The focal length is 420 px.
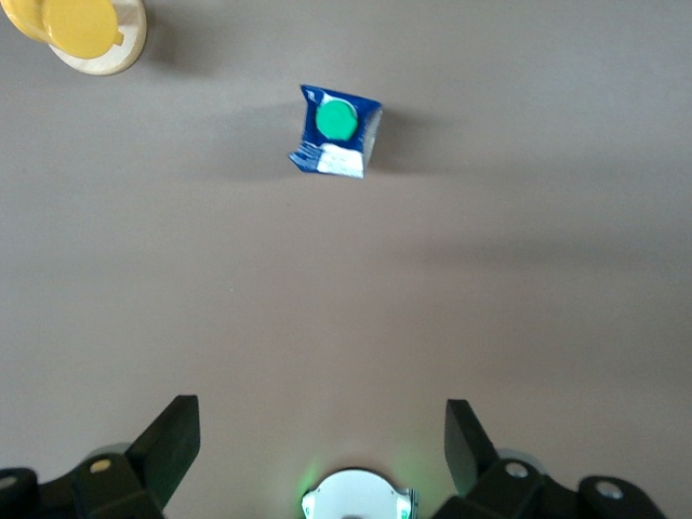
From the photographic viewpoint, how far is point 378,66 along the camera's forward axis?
51.3cm

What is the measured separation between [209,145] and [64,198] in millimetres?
228

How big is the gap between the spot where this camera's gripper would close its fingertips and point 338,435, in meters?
0.574

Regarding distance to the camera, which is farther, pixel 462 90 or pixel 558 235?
pixel 558 235

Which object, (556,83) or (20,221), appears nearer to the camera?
(556,83)

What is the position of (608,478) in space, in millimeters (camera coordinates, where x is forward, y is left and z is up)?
(99, -62, -51)

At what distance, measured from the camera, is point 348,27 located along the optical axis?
50.1 cm

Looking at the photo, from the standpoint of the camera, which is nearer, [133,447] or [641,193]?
[133,447]

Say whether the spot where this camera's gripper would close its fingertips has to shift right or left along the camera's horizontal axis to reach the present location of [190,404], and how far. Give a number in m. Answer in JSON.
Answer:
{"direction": "left", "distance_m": 0.044}

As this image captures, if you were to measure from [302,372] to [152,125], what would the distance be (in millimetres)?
413

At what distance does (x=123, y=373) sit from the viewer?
2.217 ft

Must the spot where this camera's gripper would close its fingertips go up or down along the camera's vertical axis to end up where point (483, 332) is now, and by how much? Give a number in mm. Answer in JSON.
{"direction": "down", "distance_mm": 39}

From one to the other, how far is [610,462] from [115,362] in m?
0.825

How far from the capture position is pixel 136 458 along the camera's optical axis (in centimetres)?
11.4

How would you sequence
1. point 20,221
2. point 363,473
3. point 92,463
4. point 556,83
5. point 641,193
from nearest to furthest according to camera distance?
point 92,463 < point 556,83 < point 641,193 < point 20,221 < point 363,473

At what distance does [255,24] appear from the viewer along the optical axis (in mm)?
505

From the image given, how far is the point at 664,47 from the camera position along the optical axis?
1.613ft

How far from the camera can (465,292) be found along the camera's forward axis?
0.602 meters

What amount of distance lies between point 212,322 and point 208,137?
0.891 feet

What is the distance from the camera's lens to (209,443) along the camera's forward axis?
0.713 m

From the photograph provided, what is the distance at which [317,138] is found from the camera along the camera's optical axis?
35.3 centimetres

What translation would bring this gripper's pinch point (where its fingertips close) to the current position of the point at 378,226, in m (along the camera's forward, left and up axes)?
(0.414, -0.051, 0.114)

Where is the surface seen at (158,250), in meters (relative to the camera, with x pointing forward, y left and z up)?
(0.605, 0.277, 0.020)

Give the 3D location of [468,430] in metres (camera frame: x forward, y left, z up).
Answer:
(0.127, -0.036, -0.051)

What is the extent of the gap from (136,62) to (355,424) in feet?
1.999

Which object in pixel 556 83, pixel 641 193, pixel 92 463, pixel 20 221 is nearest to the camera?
pixel 92 463

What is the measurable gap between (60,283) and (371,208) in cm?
48.4
